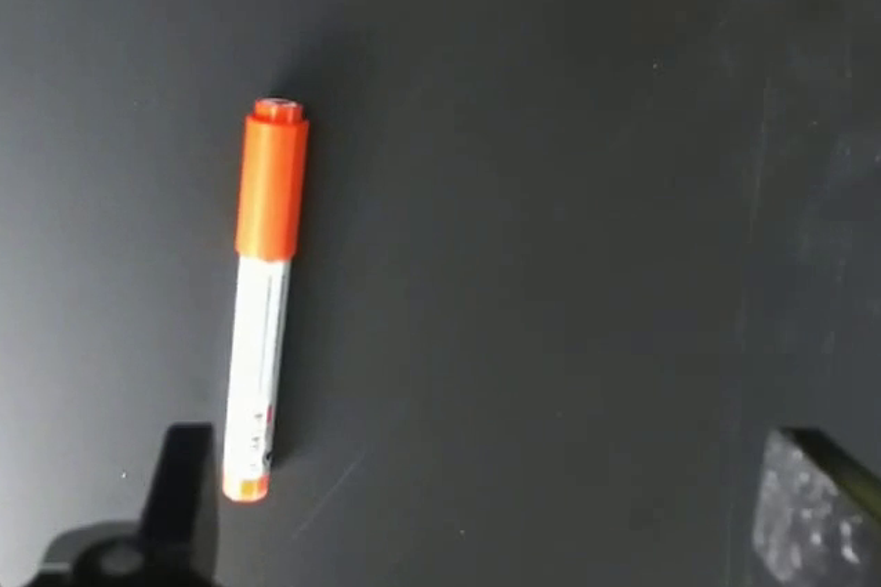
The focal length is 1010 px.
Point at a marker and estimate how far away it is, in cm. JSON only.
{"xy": [272, 178], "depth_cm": 31.4}
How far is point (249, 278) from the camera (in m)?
0.329
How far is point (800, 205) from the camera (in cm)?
35.0
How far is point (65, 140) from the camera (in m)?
0.321
